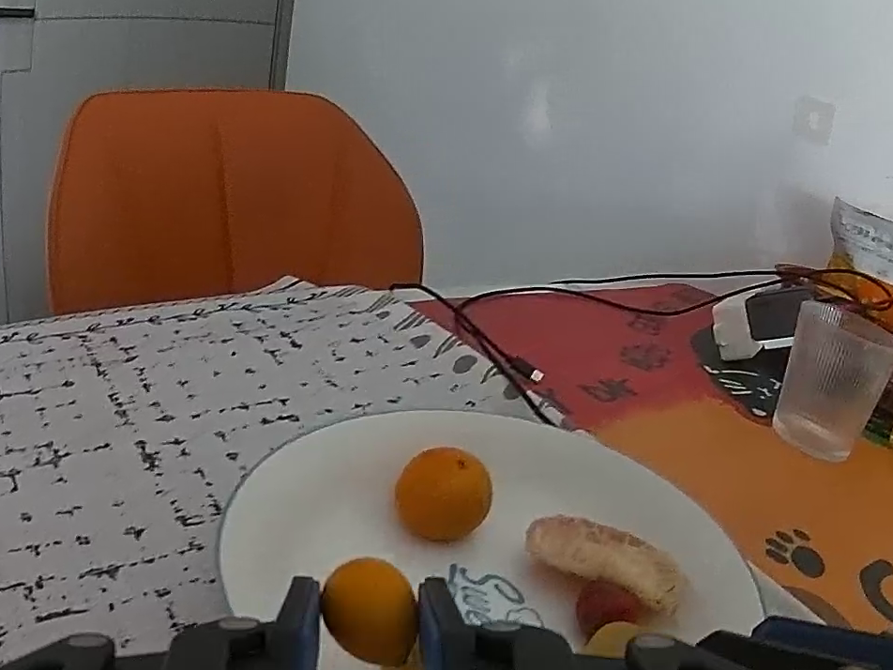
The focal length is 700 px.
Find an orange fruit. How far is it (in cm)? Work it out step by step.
Pixel: (445, 490)
Endpoints: (394, 494), (491, 494)
Span in pixels = 491 − 394 = 97 px
True span ≈ 4.1 cm
Distance from the camera = focal length × true span / span in pixels = 700 × 4.1 / 97 = 29.6 cm
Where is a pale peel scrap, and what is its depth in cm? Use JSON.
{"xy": [585, 549], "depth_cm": 27.1}
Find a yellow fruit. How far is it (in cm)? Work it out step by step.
Pixel: (367, 596)
Endpoints: (369, 557), (369, 662)
Span in pixels = 662 − 557 = 105 px
True span ≈ 2.1 cm
Distance from the camera = focal length × true span / span in pixels = 700 × 2.1 / 105 = 14.0 cm
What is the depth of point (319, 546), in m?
0.27
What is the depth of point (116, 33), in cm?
135.8
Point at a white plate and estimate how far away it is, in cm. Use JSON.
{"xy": [314, 507], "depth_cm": 28.4}
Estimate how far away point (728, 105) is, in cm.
73.8
